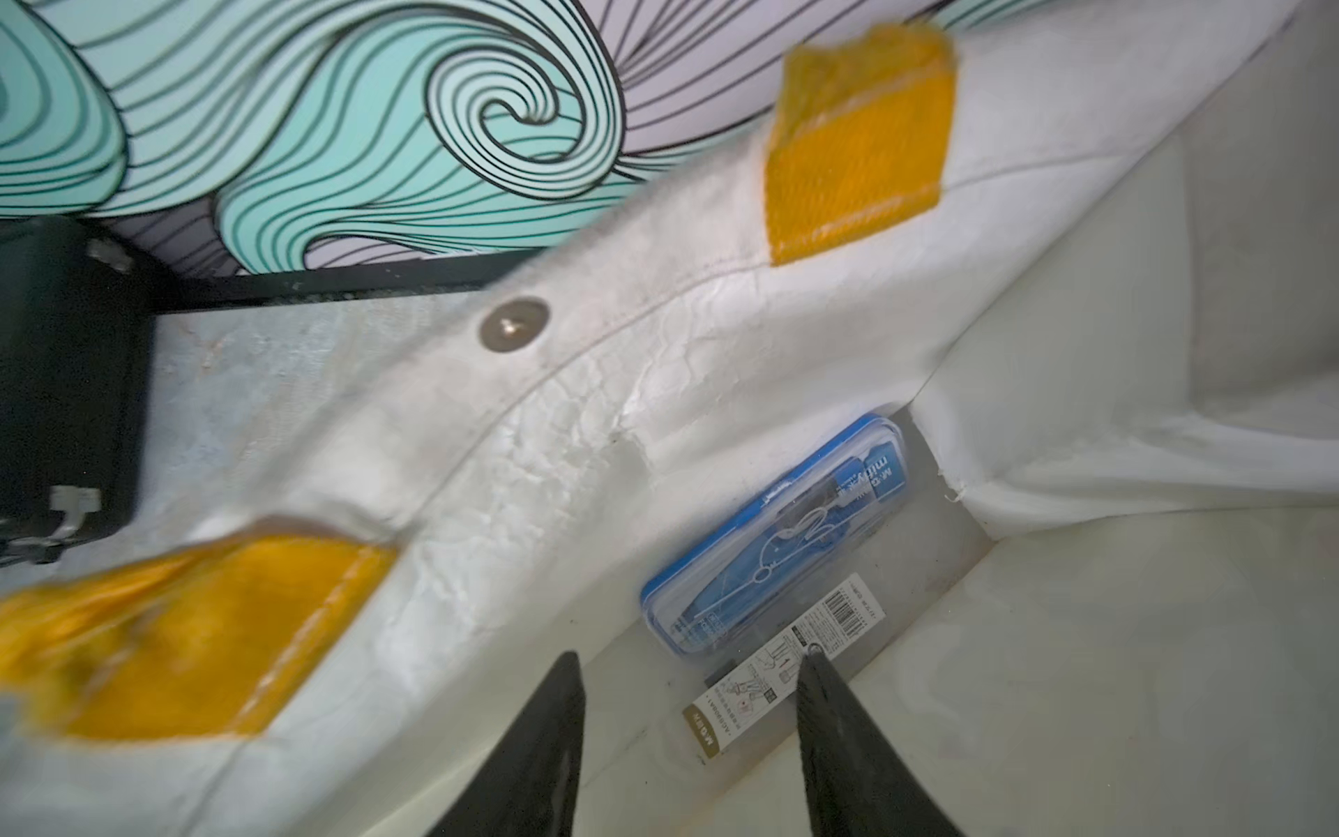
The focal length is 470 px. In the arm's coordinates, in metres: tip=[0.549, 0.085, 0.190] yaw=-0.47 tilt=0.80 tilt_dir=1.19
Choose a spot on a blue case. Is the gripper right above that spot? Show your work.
Blue case: at (825, 503)
Where the gripper would land: (707, 627)
Gap right in the image ≈ 0.060 m
Gap up in the image ≈ 0.055 m
Image right, in the arm's axes = (cos(yaw), sin(yaw)) = (cos(-0.47), sin(-0.47)) = (0.892, -0.453)
Image up, in the arm's axes = (-sin(yaw), cos(yaw)) = (0.453, 0.892)
Move = gap right * image right + gap up * image up = 0.060 * (0.892, -0.453) + 0.055 * (0.453, 0.892) = (0.078, 0.022) m
Target = tip + move = (0.549, 0.085) + (0.078, 0.022) = (0.627, 0.107) m
Distance to move = sqrt(0.078^2 + 0.022^2) = 0.081 m
Lined up (within 0.02 m)? 0.081 >= 0.02, so no
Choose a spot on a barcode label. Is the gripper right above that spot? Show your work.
Barcode label: at (839, 605)
Where the gripper would land: (707, 627)
Gap right in the image ≈ 0.068 m
Gap up in the image ≈ 0.010 m
Image right, in the arm's axes = (cos(yaw), sin(yaw)) = (cos(-0.47), sin(-0.47)) = (0.892, -0.453)
Image up, in the arm's axes = (-sin(yaw), cos(yaw)) = (0.453, 0.892)
Move = gap right * image right + gap up * image up = 0.068 * (0.892, -0.453) + 0.010 * (0.453, 0.892) = (0.065, -0.022) m
Target = tip + move = (0.549, 0.085) + (0.065, -0.022) = (0.614, 0.063) m
Distance to move = sqrt(0.065^2 + (-0.022)^2) = 0.069 m
Lined up (within 0.02 m)? 0.069 >= 0.02, so no
